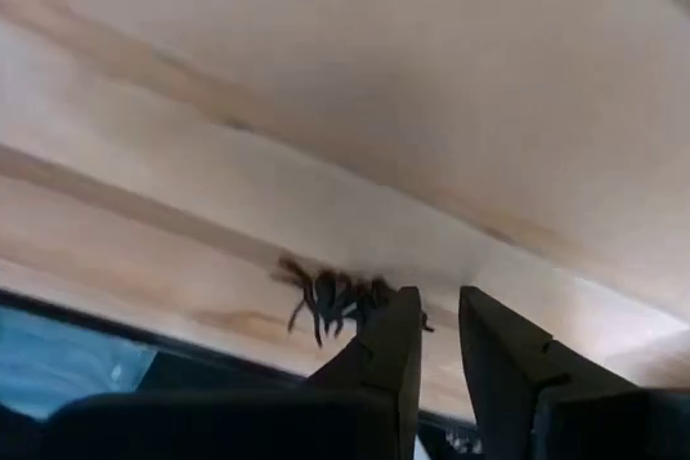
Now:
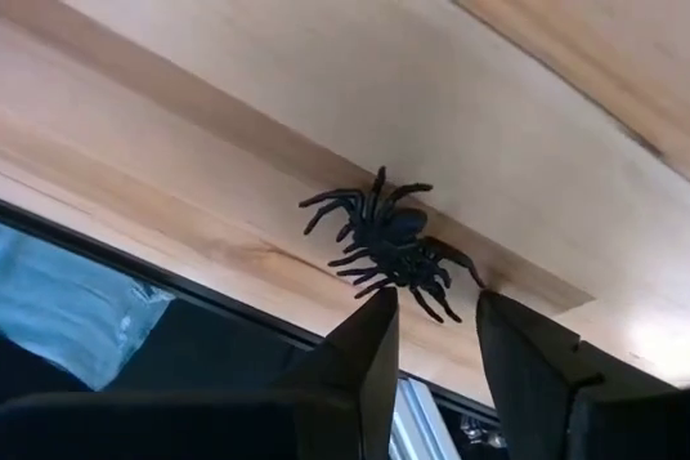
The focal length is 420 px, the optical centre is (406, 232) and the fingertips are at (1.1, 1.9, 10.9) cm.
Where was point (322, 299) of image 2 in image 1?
[295, 346]
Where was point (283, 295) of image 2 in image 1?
[263, 345]
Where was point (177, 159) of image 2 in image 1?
[166, 258]
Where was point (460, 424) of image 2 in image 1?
[445, 435]
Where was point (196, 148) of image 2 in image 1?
[182, 251]
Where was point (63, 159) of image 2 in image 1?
[68, 260]
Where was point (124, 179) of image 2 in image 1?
[121, 272]
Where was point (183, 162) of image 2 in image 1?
[172, 260]
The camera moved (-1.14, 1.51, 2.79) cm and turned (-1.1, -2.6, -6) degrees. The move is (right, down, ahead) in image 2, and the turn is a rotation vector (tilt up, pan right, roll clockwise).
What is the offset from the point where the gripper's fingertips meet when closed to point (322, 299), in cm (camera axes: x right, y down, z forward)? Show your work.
Match in image 1: (295, 346)
Lens distortion: small
With the camera's turn undone = (295, 346) rotated by (1.1, 2.6, 6) degrees = (305, 325)
Parallax in y = 325 - 299 = 26 px
Pixels from centre = 325 - 232 = 93 px
Depth = (focal length * move down - pixels from centre * move ahead) / parallax = (420 * 1.51 - 93 * 2.79) / 26 = (634.2 - 259.47) / 26 = 374.73 / 26 = 14.4 cm
Right of the camera = (x - centre x) * depth / focal length = (322 - 406) * 14.4 / 420 = -2.9 cm
Down from the camera = (y - centre y) * depth / focal length = (299 - 232) * 14.4 / 420 = 2.3 cm
Offset = (right, down, depth) - fingertips = (-2.9, 2.3, 14.4) - (1.1, 1.9, 10.9) = (-4.0, 0.4, 3.5) cm
Between the fingers? no
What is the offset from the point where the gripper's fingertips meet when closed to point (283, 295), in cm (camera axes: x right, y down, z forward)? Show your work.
Match in image 1: (263, 345)
Lens distortion: small
With the camera's turn undone = (263, 345) rotated by (1.1, 2.6, 6) degrees = (274, 321)
Parallax in y = 321 - 295 = 26 px
Pixels from centre = 321 - 232 = 89 px
Depth = (focal length * move down - pixels from centre * move ahead) / parallax = (420 * 1.51 - 89 * 2.79) / 26 = (634.2 - 248.31) / 26 = 385.89 / 26 = 14.8 cm
Right of the camera = (x - centre x) * depth / focal length = (283 - 406) * 14.8 / 420 = -4.3 cm
Down from the camera = (y - centre y) * depth / focal length = (295 - 232) * 14.8 / 420 = 2.2 cm
Offset = (right, down, depth) - fingertips = (-4.3, 2.2, 14.8) - (1.1, 1.9, 10.9) = (-5.4, 0.3, 3.9) cm
Between the fingers? no
